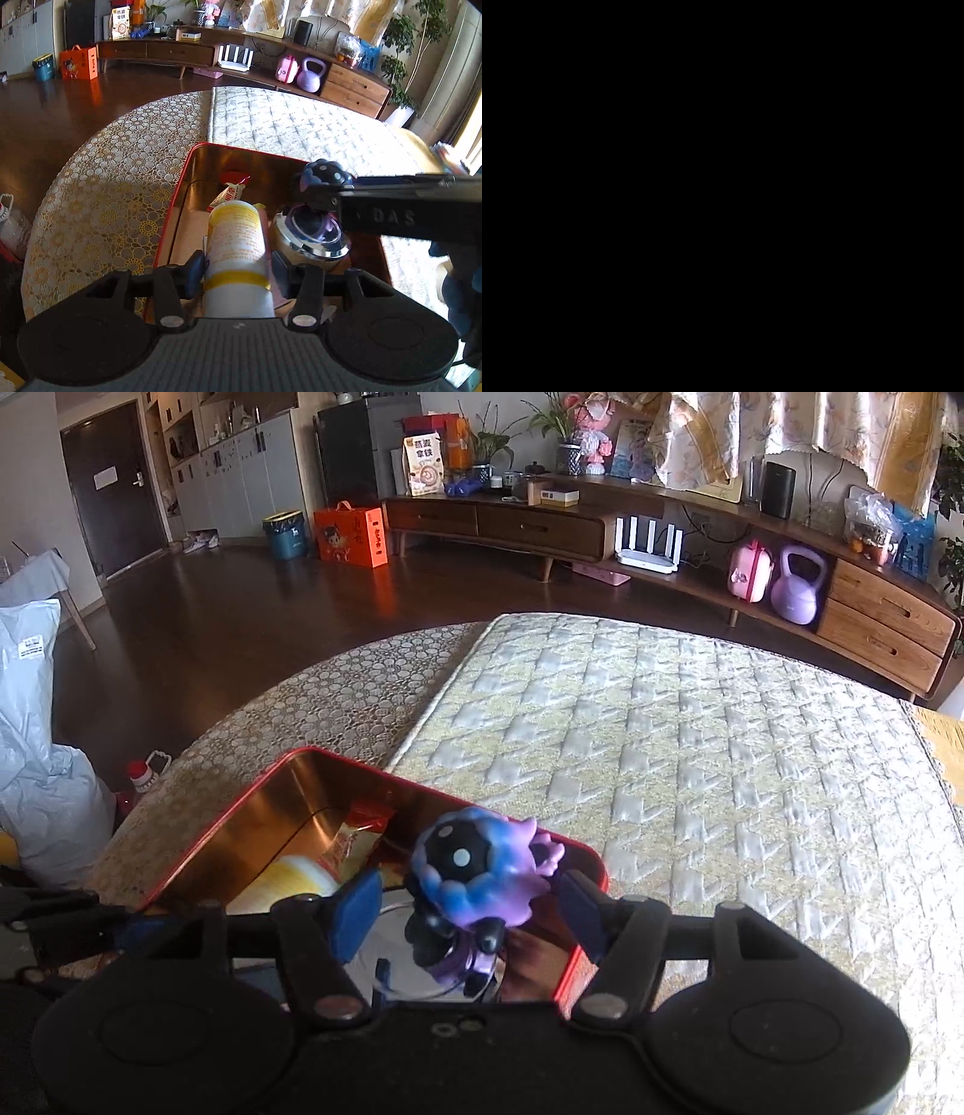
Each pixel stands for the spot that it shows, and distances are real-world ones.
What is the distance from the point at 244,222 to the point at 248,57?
176.2cm

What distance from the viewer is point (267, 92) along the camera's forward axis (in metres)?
0.446

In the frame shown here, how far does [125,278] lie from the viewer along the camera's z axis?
0.267ft

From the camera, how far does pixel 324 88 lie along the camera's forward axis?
140.7 centimetres

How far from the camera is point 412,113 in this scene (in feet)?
4.472

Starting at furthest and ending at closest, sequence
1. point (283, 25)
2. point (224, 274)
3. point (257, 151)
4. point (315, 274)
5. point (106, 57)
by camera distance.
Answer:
point (106, 57) → point (283, 25) → point (257, 151) → point (224, 274) → point (315, 274)

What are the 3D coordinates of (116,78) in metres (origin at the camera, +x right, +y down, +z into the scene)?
(-1.055, -1.060, 1.528)

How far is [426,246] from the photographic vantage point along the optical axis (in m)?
0.262

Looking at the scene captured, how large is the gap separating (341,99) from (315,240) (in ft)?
5.348

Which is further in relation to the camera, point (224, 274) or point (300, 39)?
point (300, 39)

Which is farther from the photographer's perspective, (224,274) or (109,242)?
(109,242)

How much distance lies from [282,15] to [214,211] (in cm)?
174.7

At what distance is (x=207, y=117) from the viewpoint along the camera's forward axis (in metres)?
0.369

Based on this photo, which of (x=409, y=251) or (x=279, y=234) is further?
(x=409, y=251)

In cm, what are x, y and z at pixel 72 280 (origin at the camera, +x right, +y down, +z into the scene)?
(-15.5, 7.4, 15.9)

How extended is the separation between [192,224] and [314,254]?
118 millimetres

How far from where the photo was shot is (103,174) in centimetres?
24.7

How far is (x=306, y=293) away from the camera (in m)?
0.075

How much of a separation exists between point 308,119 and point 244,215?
351 mm

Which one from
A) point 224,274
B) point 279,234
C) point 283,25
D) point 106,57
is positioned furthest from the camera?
point 106,57

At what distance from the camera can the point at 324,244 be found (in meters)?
0.172

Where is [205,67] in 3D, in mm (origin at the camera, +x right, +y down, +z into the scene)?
(-249, -1017, 1489)

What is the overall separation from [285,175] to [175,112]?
9.63 inches
